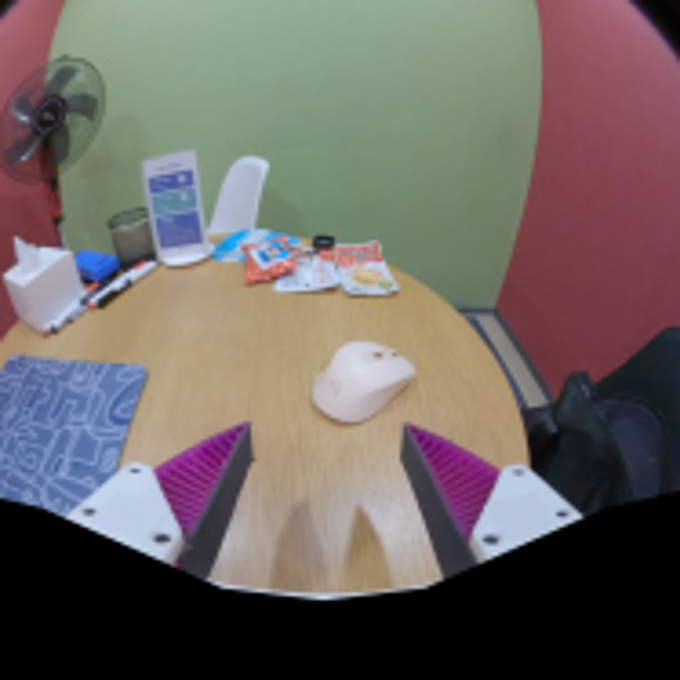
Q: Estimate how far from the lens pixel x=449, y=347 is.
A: It's about 1.3 feet away.
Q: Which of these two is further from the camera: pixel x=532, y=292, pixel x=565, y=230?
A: Pixel x=532, y=292 is the more distant one.
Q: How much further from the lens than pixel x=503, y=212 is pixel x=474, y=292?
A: 1.0 feet more distance.
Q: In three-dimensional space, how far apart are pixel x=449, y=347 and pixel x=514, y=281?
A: My estimate is 4.5 feet.
